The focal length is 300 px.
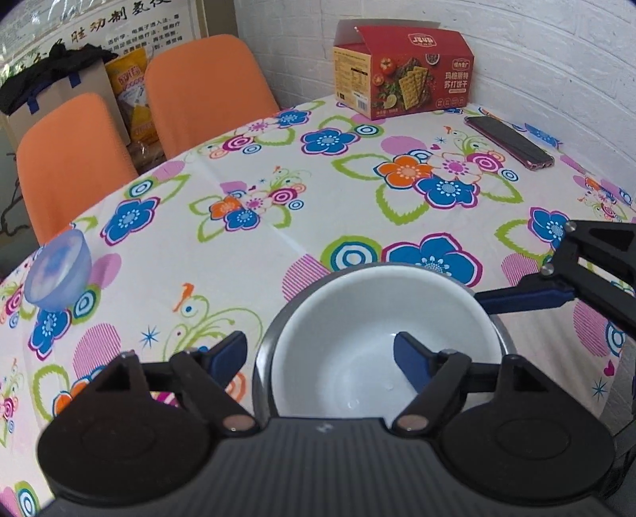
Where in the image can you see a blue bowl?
(59,274)

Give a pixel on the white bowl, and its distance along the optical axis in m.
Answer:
(357, 318), 0.150 m

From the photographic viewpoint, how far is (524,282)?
11.8 cm

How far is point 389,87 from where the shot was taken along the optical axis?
0.382m

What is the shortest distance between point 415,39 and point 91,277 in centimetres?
55.1

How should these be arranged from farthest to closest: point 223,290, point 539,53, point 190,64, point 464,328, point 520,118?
point 190,64 → point 520,118 → point 539,53 → point 223,290 → point 464,328

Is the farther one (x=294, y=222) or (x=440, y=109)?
(x=440, y=109)

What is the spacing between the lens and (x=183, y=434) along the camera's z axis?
5.1 centimetres

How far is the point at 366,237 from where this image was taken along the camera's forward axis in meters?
0.259

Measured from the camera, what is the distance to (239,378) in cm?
18.3

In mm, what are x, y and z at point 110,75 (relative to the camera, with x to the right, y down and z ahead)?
(-807, -699, 697)

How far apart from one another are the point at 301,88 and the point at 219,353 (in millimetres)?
1009

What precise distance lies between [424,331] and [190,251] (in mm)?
220

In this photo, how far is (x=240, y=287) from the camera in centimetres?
23.2

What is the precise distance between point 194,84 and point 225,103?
0.114 metres

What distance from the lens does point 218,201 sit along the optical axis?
30.7 centimetres

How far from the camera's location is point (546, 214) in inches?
10.72

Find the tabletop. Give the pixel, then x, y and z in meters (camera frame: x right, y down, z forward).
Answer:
[318,199], at (-0.010, -0.067, 0.297)

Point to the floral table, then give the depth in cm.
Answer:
[278,222], 27.7 cm

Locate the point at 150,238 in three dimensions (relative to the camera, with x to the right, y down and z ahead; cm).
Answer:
(-19.0, -2.8, 27.6)
